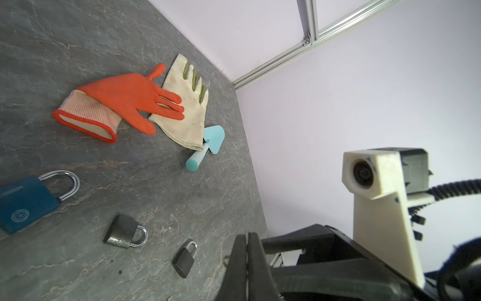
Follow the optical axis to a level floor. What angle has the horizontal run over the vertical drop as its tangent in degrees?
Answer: ~66°
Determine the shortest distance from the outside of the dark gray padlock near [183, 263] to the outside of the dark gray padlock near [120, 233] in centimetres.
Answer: ~7.2 cm
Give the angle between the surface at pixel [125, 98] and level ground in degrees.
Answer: ~3°
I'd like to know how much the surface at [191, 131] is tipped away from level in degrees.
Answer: ~19°
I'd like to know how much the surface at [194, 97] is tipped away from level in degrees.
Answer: ~7°
